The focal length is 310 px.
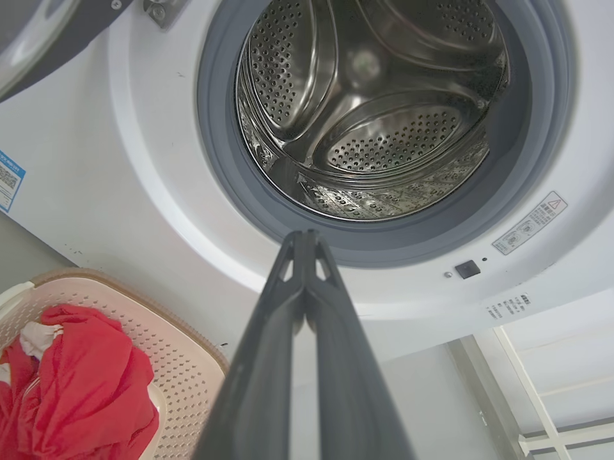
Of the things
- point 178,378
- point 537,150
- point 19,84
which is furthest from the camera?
point 178,378

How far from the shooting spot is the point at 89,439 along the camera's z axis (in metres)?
0.324

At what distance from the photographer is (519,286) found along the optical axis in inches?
14.31

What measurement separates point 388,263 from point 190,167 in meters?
0.267

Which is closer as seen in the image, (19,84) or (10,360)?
(19,84)

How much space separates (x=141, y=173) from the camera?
1.185 feet

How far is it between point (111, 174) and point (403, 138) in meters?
0.579

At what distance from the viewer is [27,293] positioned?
1.103 ft

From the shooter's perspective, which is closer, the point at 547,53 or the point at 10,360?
the point at 547,53

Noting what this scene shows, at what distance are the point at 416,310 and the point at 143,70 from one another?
1.392 ft

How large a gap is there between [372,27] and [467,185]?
1.262ft

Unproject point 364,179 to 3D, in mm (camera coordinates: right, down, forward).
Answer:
(138, -123, 762)

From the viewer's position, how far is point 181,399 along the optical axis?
487mm

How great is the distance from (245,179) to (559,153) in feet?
1.061

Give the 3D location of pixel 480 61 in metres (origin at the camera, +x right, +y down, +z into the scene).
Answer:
(0.327, -0.318, 0.576)

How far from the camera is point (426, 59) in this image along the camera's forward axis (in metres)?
0.588

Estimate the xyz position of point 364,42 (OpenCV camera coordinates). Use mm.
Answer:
(110, -359, 589)

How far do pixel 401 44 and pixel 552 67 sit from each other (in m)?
0.399

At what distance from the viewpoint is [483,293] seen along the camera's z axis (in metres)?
0.386

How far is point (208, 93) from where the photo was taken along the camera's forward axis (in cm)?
31.1

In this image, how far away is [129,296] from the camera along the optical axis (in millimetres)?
412

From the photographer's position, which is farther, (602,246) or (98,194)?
(98,194)

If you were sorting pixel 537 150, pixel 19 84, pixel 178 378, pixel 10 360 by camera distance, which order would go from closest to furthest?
pixel 19 84, pixel 537 150, pixel 10 360, pixel 178 378
